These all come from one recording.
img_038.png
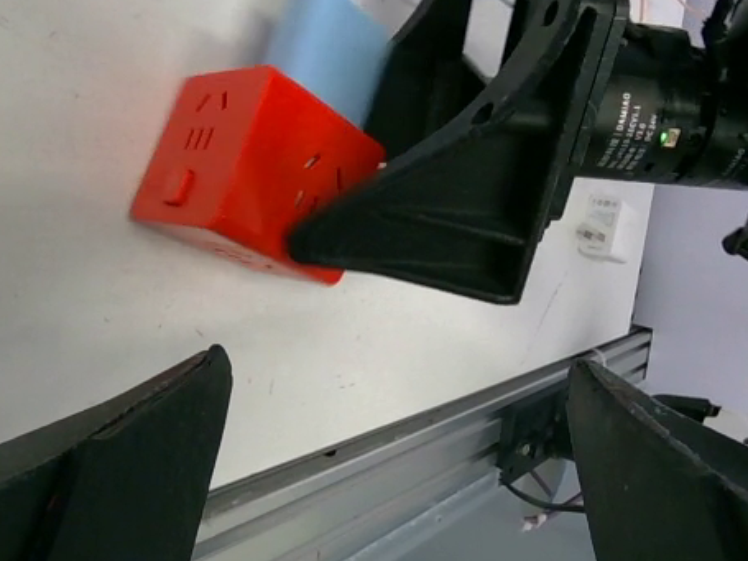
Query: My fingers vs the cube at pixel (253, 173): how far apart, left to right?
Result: 5.1 cm to the left
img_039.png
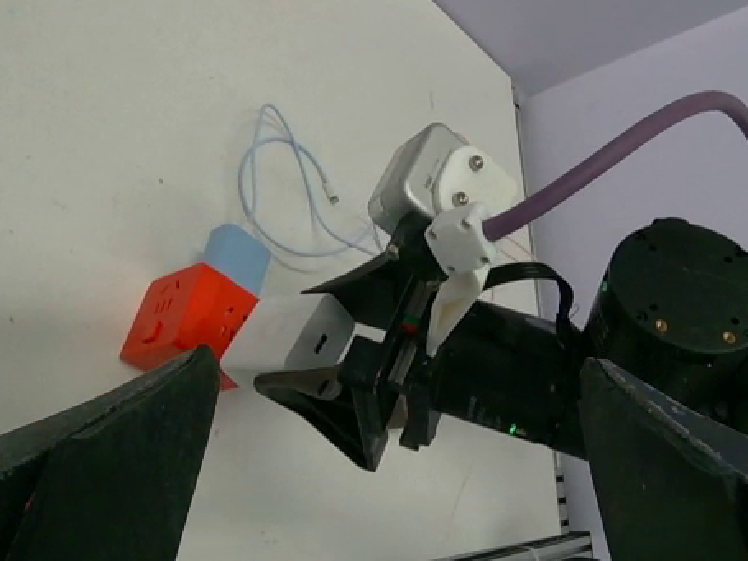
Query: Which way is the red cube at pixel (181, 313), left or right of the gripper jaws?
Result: left
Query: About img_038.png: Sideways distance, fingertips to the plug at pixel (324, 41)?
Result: 3.2 cm to the left
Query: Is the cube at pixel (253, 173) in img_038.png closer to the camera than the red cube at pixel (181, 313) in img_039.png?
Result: yes
